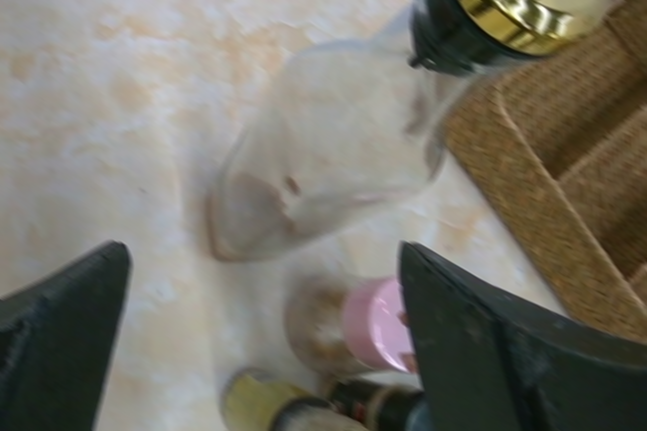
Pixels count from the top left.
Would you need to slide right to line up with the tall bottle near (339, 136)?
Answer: yep
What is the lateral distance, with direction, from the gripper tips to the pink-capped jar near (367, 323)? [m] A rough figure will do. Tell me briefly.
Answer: Probably 0.05 m right.
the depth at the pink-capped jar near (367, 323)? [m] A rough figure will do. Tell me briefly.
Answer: 0.23 m, roughly.
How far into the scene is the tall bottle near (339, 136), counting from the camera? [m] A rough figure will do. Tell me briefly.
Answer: Its depth is about 0.15 m.
